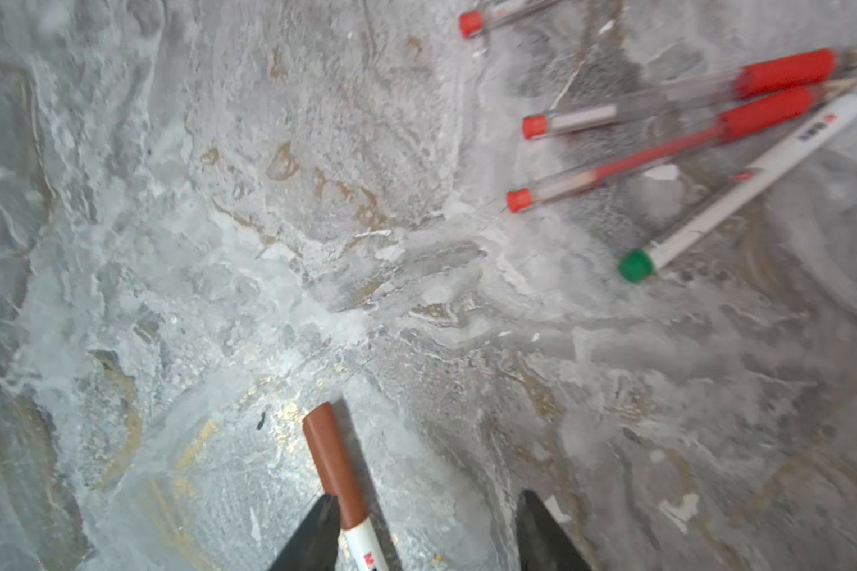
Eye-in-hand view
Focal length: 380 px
- How far does the brown cap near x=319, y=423 sit to either side of the jaws?
1. 4.3 cm left
2. 4.3 cm right
- 1.
- How far is the white pen near x=787, y=154 from the end of the gripper fingers?
1. 9.4 cm
2. 4.9 cm
3. 17.7 cm
- 3.
- depth from camera for the brown cap
1. 4.3 cm
2. 2.4 cm
3. 14.1 cm
4. 7.8 cm
- 3.
